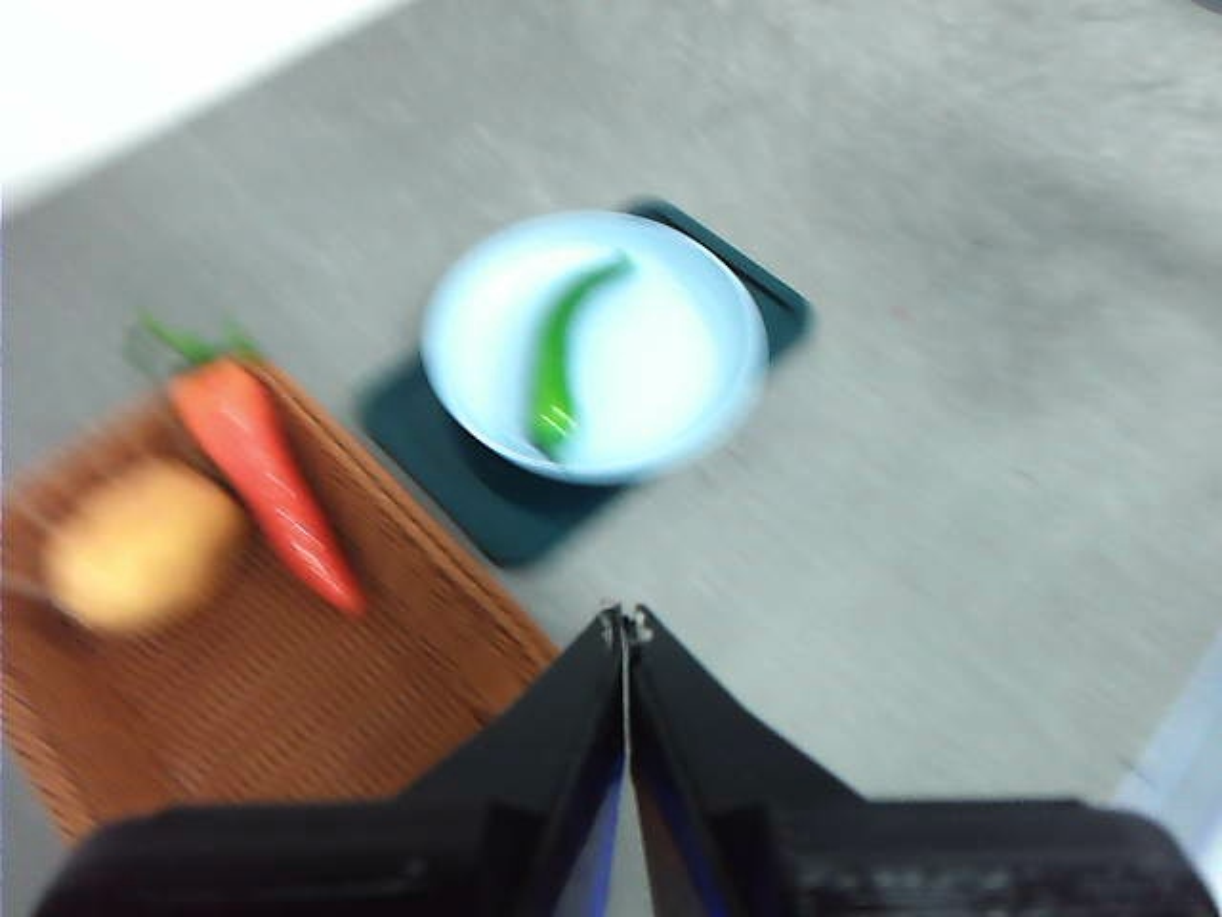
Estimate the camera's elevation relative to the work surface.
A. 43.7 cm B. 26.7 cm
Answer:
A. 43.7 cm
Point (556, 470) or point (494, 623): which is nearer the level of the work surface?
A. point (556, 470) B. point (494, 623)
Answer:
A. point (556, 470)
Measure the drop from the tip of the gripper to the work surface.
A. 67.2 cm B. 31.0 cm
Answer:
B. 31.0 cm
